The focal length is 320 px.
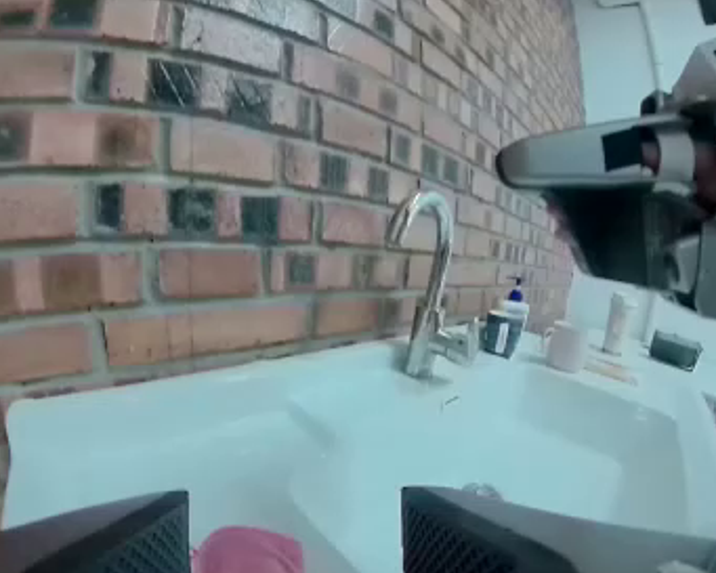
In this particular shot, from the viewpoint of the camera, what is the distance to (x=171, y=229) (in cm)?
26.6

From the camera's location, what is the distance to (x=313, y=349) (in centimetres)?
41.2

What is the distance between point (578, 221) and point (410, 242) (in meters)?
0.340

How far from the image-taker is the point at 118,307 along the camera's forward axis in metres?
0.238

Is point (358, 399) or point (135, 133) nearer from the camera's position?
point (135, 133)

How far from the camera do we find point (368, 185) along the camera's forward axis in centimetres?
43.5

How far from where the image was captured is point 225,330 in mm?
319

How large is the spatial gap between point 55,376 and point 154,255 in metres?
0.149

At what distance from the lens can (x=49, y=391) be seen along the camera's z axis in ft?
0.634

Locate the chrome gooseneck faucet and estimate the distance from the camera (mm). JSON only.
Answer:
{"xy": [423, 336], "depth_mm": 465}

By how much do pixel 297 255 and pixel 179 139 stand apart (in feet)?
0.580

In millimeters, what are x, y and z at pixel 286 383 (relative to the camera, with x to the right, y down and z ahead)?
(-83, 114, 355)

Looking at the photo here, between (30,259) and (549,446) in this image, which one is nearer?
(30,259)

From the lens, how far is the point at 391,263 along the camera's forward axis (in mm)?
493

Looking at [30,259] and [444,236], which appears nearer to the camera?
[30,259]

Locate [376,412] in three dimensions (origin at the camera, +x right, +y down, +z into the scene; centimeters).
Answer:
(2.7, 15.7, 38.1)

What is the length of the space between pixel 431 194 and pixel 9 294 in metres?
0.443

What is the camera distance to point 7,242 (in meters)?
0.164
